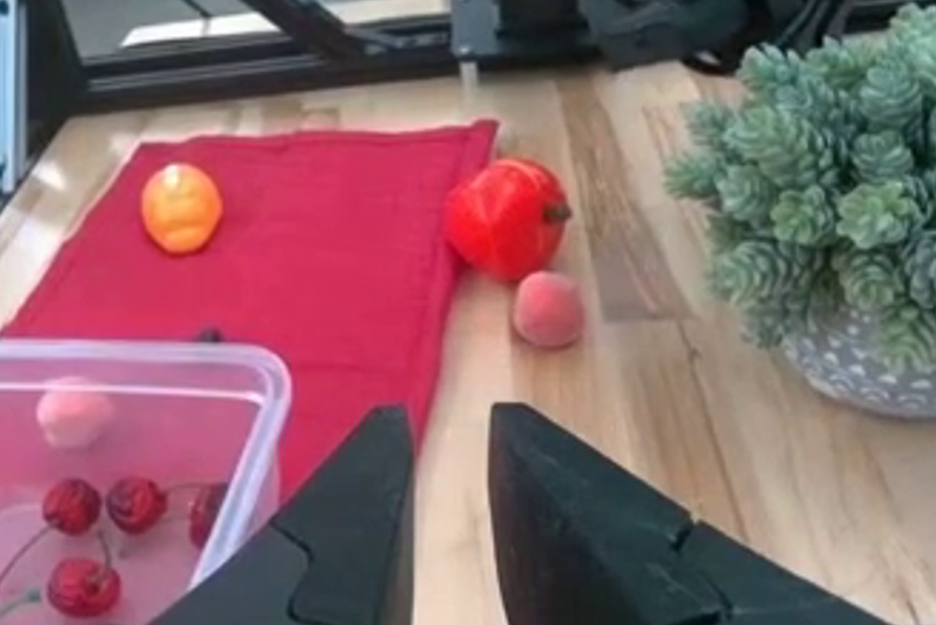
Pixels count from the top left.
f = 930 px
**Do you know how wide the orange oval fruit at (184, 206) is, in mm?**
~49 millimetres

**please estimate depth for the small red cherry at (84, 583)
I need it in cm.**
~32.4 centimetres

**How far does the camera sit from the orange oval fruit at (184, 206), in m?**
~0.516 metres

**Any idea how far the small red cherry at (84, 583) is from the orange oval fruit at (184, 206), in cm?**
~24.2 centimetres

